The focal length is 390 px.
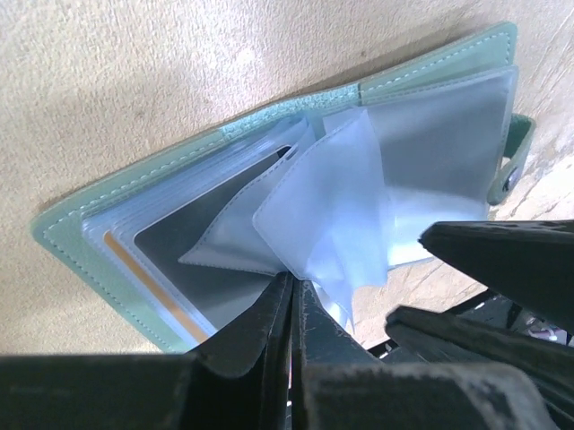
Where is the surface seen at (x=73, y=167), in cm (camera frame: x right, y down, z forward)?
(-5.7, -1.3, 10.7)

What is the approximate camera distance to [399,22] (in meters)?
0.12

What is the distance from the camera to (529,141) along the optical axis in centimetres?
15.3

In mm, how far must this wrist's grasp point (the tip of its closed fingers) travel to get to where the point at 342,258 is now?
23

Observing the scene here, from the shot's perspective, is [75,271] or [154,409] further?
[75,271]

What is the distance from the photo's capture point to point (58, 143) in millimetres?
101

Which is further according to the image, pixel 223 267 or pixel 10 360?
pixel 223 267

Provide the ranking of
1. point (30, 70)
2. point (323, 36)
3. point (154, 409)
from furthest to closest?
1. point (323, 36)
2. point (30, 70)
3. point (154, 409)

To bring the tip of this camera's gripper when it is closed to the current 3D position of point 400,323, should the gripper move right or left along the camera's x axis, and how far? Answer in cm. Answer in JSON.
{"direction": "right", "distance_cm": 3.1}

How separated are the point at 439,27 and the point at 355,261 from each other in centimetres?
9.3

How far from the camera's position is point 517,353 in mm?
90

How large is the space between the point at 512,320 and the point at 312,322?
0.31 metres

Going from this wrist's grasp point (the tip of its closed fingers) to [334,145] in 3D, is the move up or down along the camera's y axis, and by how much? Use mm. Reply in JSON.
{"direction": "up", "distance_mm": 49}

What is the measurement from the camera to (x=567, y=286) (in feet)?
0.38

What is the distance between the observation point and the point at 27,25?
0.08 meters

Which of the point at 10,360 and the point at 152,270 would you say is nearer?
the point at 10,360

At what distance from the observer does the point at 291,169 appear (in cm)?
12.6

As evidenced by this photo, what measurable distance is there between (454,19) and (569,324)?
11.2 cm

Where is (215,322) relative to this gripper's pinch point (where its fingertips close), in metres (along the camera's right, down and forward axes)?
(-0.032, 0.018, 0.012)

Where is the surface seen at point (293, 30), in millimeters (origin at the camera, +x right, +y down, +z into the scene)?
(2, -51, 106)

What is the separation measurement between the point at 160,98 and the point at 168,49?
1.3 cm

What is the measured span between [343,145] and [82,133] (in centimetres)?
7.7

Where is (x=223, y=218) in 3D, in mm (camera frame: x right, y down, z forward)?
(-21, 1, 132)

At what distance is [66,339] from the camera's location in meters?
0.14

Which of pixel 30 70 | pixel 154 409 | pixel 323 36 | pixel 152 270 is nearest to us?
pixel 154 409

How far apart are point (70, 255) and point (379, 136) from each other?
0.11 m

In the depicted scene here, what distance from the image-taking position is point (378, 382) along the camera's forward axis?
0.03 meters
